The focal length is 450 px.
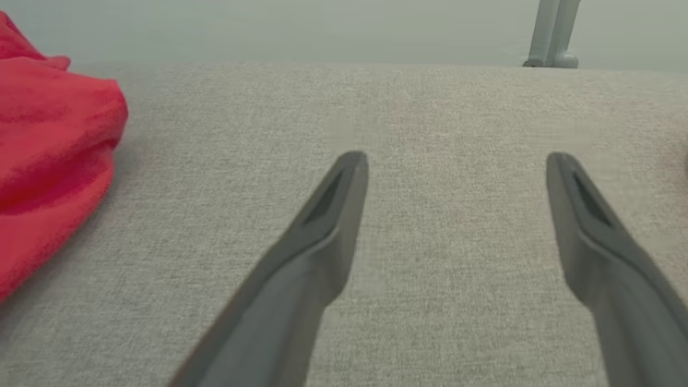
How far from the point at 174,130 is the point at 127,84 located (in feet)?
0.287

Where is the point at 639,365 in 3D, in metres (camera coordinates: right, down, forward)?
(0.040, 0.024, 0.057)

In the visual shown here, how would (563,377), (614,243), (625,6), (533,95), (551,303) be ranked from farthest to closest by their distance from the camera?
(625,6), (533,95), (551,303), (563,377), (614,243)

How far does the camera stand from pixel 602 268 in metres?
0.071

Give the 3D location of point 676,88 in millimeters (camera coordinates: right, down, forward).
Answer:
(277, -86, 323)

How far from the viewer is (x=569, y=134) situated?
10.70 inches

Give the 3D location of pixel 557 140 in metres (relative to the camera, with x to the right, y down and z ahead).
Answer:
(0.136, -0.033, 0.268)

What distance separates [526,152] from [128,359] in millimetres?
217

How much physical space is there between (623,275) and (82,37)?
791mm

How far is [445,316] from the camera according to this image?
0.617 ft

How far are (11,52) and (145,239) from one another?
12.9 cm

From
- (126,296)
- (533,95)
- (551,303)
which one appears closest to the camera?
(551,303)

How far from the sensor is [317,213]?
3.62 inches

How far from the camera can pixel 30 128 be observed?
9.02 inches

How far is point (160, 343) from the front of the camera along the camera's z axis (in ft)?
0.642

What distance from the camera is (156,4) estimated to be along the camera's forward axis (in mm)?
654

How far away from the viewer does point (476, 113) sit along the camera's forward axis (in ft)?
0.978

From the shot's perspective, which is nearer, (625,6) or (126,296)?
(126,296)

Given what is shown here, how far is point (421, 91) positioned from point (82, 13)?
0.568 m

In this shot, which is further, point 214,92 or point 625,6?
point 625,6

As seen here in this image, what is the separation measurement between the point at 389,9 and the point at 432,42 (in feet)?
0.263

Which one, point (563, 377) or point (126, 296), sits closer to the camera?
point (563, 377)

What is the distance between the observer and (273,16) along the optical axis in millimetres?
646
